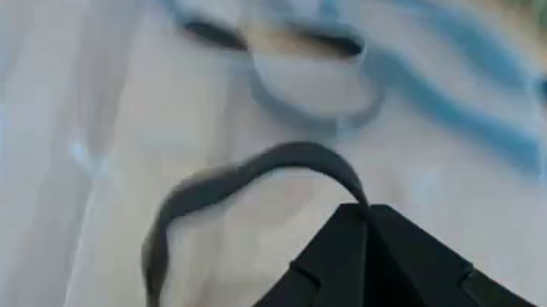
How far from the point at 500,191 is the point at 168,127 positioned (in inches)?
5.32

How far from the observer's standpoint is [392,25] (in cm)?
22.9

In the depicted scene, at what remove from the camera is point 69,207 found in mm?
187

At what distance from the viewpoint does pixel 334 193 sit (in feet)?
0.638

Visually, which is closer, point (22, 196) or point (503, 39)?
point (22, 196)

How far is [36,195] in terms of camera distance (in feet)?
0.618

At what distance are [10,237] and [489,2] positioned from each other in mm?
229

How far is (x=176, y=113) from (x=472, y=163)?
0.400 ft

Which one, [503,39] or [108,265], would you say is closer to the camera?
[108,265]

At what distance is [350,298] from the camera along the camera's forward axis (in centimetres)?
6.6

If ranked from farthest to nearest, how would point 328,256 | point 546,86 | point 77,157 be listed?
point 546,86, point 77,157, point 328,256

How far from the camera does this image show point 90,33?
8.58 inches

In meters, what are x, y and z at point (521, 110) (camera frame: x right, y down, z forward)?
(0.109, -0.019, 0.215)

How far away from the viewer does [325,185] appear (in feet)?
0.644

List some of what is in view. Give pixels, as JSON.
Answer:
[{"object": "dark rubber band", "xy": [210, 188]}]

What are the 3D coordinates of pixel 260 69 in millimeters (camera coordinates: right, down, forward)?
(-5, -36, 216)

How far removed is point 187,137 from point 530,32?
0.168 meters

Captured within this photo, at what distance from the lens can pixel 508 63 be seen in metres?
0.225
